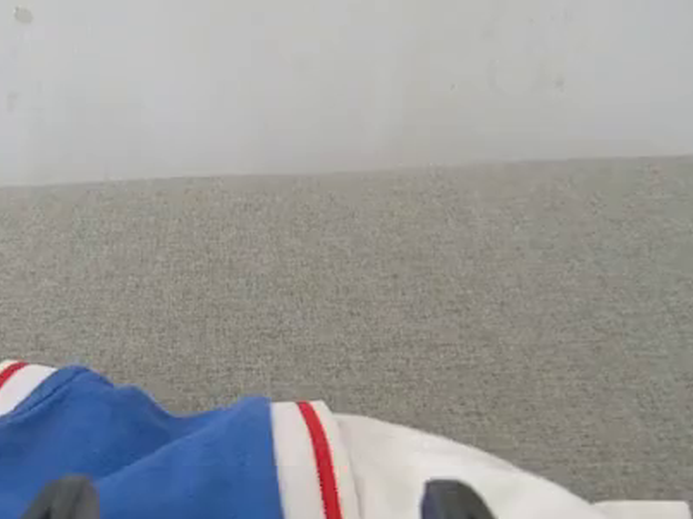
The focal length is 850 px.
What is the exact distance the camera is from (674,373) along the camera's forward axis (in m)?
0.31

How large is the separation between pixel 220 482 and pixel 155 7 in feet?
1.13

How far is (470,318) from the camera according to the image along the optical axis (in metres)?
0.33

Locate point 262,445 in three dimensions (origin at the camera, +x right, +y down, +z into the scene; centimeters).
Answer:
(-2.4, 5.2, 23.2)

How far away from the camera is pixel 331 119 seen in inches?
21.41

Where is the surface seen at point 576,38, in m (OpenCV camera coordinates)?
(0.130, -0.125, 0.531)

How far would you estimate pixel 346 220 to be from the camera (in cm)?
39.1

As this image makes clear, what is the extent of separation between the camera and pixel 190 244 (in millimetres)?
364

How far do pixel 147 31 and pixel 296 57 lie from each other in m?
0.09

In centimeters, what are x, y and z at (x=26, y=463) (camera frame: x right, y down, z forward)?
(-8.9, 5.6, 22.3)

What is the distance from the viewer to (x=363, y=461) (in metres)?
0.24

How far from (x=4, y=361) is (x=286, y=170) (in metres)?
0.30

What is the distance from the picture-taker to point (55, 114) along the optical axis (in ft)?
1.72

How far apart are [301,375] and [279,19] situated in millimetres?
278

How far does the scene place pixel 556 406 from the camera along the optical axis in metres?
0.29

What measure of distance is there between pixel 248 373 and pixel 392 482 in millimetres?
78

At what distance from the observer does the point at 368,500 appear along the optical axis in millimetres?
225
